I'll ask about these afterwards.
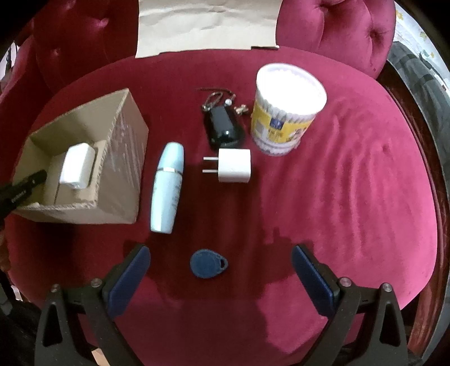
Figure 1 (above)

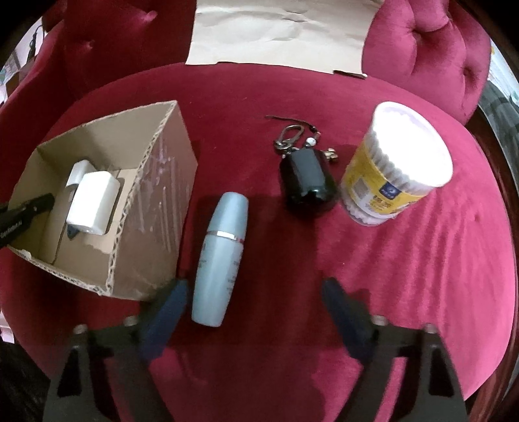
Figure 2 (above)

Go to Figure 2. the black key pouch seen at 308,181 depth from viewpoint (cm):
12.6
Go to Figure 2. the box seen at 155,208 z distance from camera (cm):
9.8
